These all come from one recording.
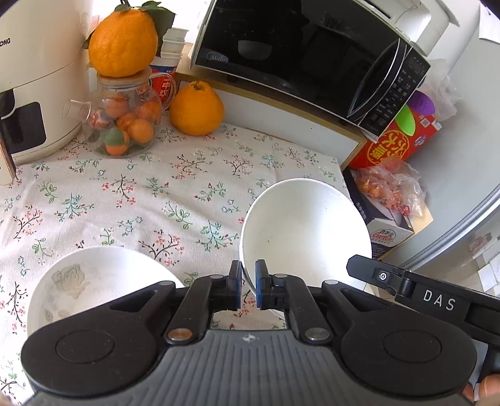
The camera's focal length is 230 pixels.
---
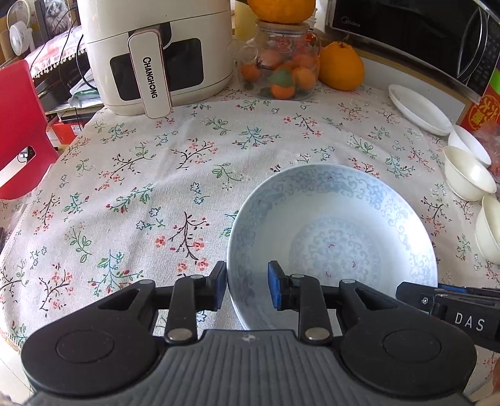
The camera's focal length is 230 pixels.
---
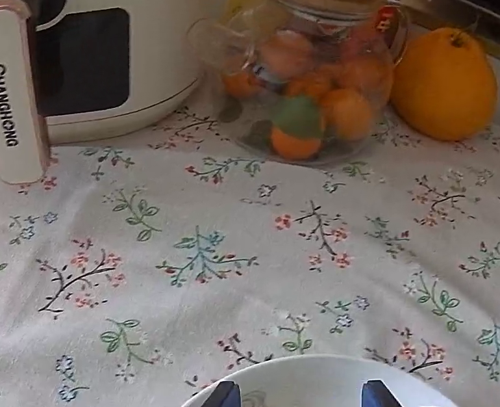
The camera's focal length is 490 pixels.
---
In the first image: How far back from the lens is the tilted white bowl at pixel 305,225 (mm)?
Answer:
It's 197 mm away.
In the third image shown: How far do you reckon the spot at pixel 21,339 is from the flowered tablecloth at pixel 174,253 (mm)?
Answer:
Looks like 104 mm.
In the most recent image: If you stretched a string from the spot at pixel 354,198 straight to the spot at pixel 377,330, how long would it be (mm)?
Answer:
Approximately 102 mm.
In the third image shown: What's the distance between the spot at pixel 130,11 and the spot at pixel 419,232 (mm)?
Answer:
I'd say 247 mm.
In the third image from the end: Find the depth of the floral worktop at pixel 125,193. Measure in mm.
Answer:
Its depth is about 283 mm.
